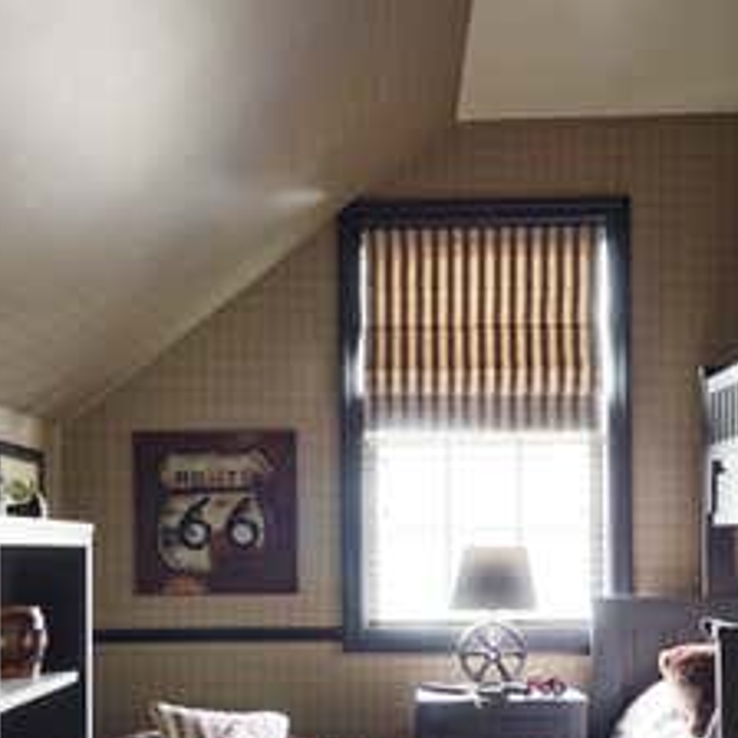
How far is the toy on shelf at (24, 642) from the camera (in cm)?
315.0
